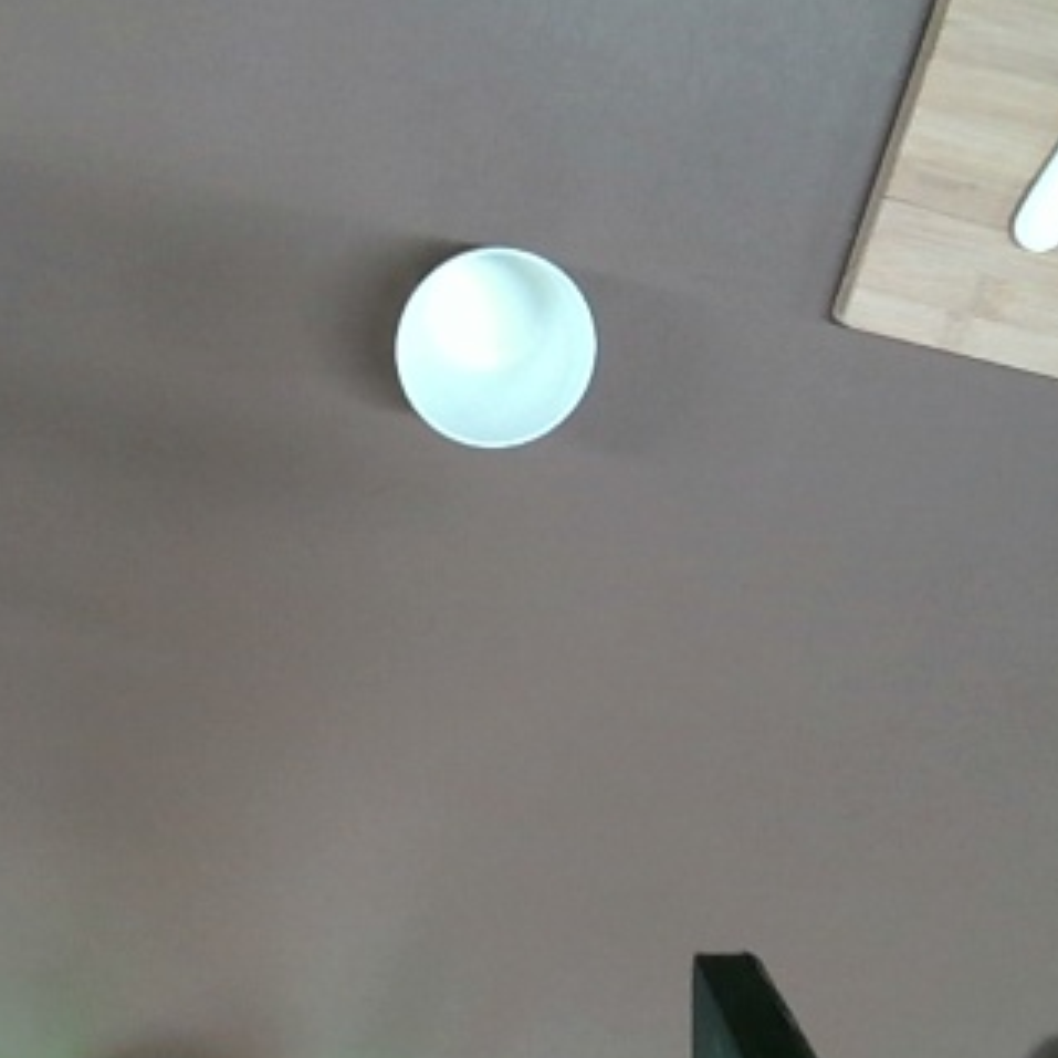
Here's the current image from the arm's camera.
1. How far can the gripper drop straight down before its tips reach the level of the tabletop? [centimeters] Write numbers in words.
Forty-three centimetres.
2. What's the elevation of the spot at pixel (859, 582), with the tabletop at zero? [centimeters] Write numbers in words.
Zero centimetres.
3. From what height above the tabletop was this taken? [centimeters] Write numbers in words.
Fifty-six centimetres.
